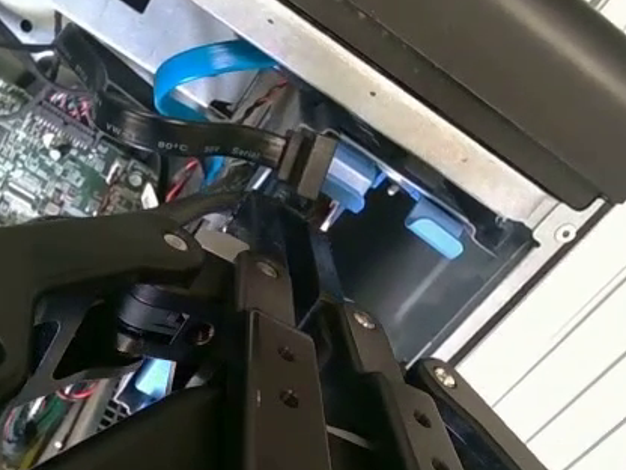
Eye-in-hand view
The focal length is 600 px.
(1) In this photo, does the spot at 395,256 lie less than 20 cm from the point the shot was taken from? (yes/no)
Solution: No
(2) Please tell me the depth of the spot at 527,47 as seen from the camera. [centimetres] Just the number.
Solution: 13.7
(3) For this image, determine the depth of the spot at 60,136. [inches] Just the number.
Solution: 11.5
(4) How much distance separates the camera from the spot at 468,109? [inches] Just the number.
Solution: 5.6
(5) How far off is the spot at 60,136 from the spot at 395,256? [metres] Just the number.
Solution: 0.177
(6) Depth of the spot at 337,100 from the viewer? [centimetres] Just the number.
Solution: 14.0
